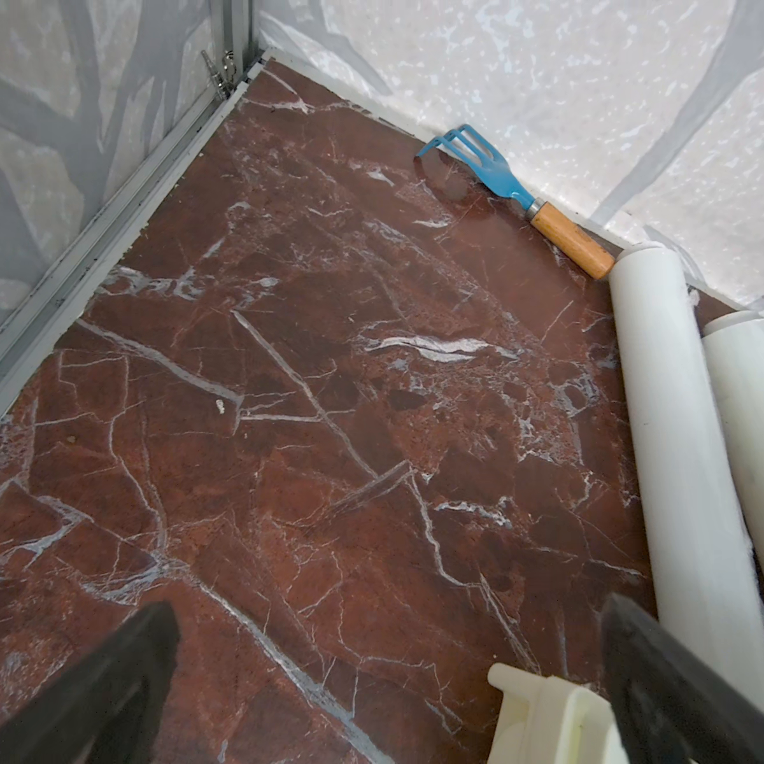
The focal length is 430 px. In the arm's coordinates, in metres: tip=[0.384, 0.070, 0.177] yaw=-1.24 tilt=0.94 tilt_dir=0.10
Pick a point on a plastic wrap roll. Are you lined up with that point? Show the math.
Plastic wrap roll: pixel (712, 614)
Spot straight below the gripper: (299, 605)
Offset right in the image ≈ 0.244 m
Offset up in the image ≈ -0.007 m
Image right, in the arm's axes = (cos(yaw), sin(yaw)) = (cos(-1.24), sin(-1.24)) = (0.325, -0.946)
Image up, in the arm's axes = (-sin(yaw), cos(yaw)) = (0.946, 0.325)
Move = offset right · image right + offset up · image up = 0.244 · (0.325, -0.946) + (-0.007) · (0.946, 0.325) = (0.073, -0.233) m
New position = tip + move = (0.384, 0.070) + (0.073, -0.233) = (0.457, -0.163) m
Length of the move = √(0.073² + (-0.233)²) = 0.244 m
Lined up (within 0.02 m)? 0.244 ≥ 0.02, so no
